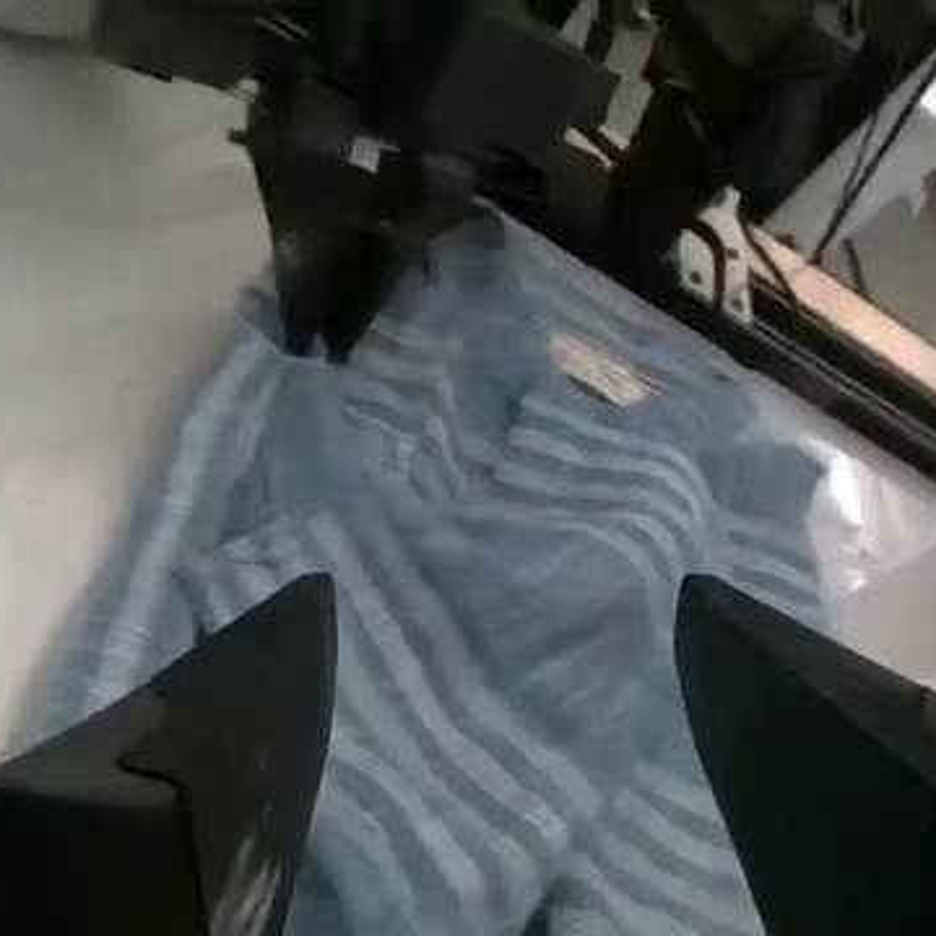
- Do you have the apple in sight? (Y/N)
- N
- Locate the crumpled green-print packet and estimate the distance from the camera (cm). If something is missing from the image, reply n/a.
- n/a
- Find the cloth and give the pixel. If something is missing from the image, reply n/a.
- column 375, row 391
